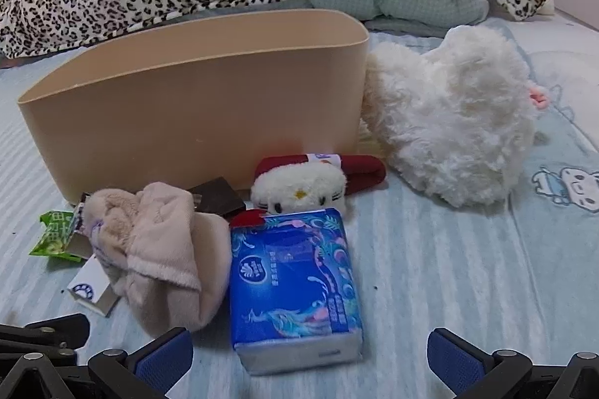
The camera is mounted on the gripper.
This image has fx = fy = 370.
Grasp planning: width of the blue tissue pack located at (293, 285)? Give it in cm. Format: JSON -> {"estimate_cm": 6.8}
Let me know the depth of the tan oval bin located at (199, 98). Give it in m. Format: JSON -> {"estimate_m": 0.221}
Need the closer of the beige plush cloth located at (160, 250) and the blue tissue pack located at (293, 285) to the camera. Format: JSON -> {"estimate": "beige plush cloth"}
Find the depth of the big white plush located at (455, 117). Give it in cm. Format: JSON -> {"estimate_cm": 24.8}
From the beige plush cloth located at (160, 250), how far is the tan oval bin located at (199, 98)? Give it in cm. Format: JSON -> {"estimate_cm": 11.2}
